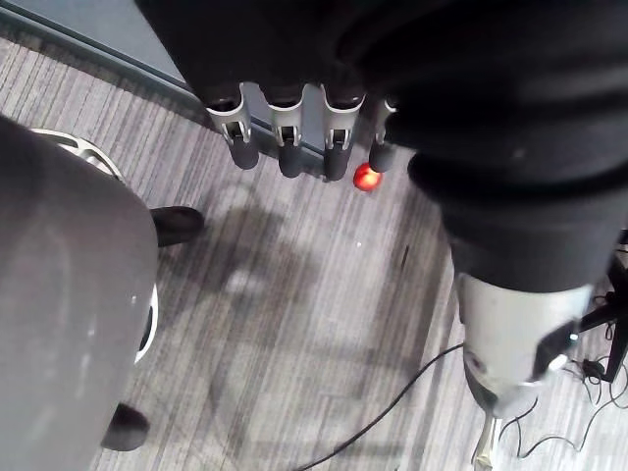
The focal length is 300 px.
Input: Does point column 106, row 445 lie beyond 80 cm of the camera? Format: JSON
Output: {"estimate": false}
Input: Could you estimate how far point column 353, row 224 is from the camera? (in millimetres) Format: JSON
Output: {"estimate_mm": 709}
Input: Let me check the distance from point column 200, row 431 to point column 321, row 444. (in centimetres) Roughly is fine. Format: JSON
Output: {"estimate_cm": 28}
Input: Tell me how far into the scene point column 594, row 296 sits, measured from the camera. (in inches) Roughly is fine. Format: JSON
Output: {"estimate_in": 41}
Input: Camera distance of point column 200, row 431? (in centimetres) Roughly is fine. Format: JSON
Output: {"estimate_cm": 60}
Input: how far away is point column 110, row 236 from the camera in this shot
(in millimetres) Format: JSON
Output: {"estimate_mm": 138}
